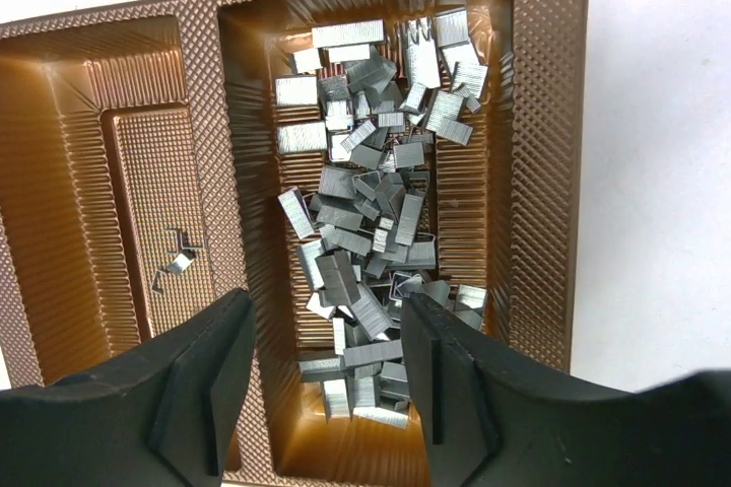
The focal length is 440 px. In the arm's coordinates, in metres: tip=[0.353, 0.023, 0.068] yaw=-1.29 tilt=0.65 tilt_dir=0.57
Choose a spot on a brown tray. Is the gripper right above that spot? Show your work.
Brown tray: at (110, 117)
Going straight down, the gripper lands at: (354, 253)
Error right in the picture ≈ -0.123 m
Error up in the picture ≈ 0.061 m
Picture right, in the arm's axes = (cos(yaw), sin(yaw)) = (cos(-1.29), sin(-1.29)) = (0.277, -0.961)
Picture up, in the arm's axes = (-sin(yaw), cos(yaw)) = (0.961, 0.277)
Move = error right * picture right + error up * picture up = -0.123 * (0.277, -0.961) + 0.061 * (0.961, 0.277) = (0.025, 0.135) m
New position = tip + move = (0.353, 0.023) + (0.025, 0.135) = (0.378, 0.158) m
Length of the move = sqrt(0.025^2 + 0.135^2) = 0.137 m
Lined up (within 0.02 m)? 0.137 >= 0.02, so no
